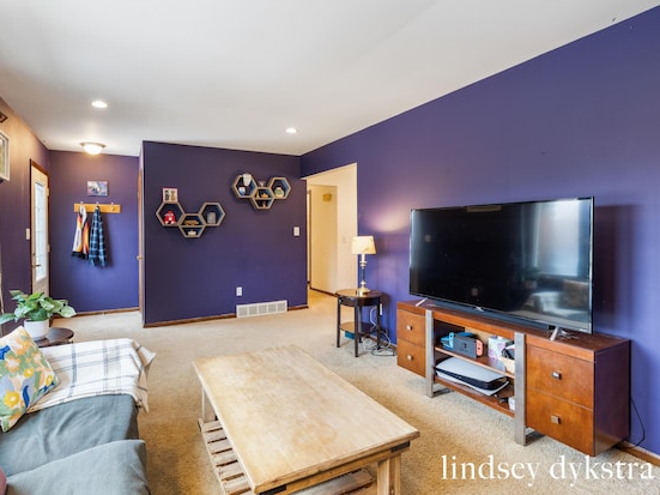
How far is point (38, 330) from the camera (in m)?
2.33
